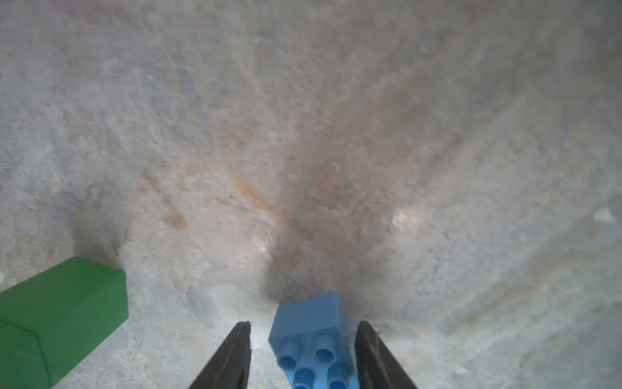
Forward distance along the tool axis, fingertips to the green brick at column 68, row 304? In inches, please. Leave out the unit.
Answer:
0.2
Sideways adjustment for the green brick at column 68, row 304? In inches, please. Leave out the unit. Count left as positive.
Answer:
+4.2
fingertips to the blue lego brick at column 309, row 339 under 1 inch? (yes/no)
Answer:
Yes.
